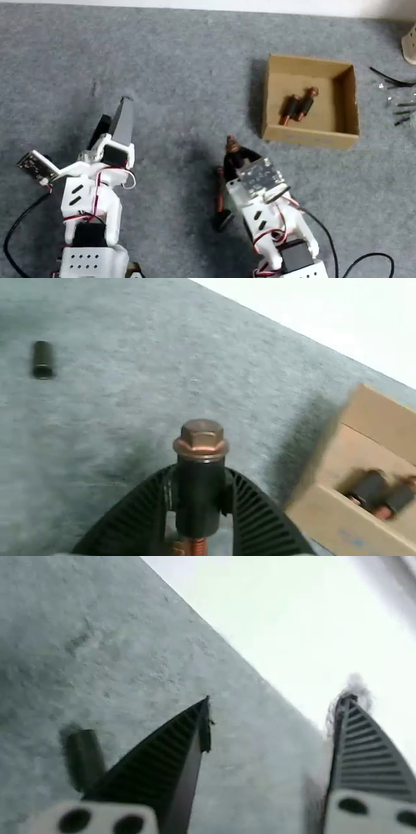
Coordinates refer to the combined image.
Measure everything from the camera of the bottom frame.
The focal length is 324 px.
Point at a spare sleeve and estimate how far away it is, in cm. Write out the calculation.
Pixel: (81, 756)
Endpoints: (66, 765), (103, 757)
Apparent span = √((103 − 66)² + (765 − 757)²) = 38 px
Physical span ≈ 2.1 cm
Distance from the camera = focal length × physical span / apparent span = 324 × 2.1 / 38 = 17.9 cm
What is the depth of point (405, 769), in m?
0.086
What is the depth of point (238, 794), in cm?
28.6
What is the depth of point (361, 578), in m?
0.402
